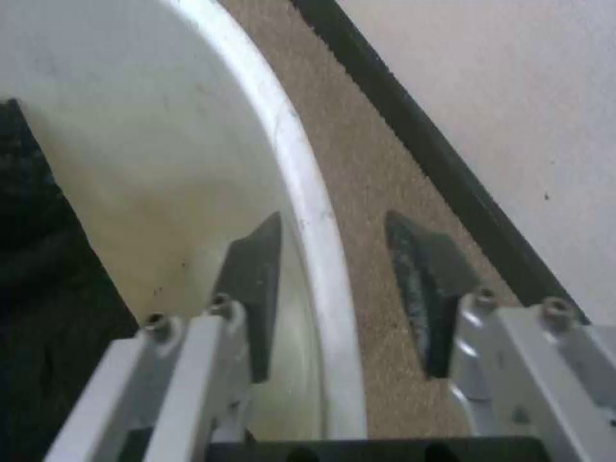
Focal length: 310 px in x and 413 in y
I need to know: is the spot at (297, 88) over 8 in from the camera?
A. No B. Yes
B

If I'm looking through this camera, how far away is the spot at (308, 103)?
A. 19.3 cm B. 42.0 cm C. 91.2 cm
B

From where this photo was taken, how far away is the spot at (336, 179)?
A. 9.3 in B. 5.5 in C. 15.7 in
C

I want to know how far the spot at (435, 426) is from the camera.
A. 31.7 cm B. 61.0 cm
A

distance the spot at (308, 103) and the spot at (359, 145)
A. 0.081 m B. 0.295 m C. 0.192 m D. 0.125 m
A

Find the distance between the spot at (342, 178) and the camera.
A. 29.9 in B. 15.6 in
B

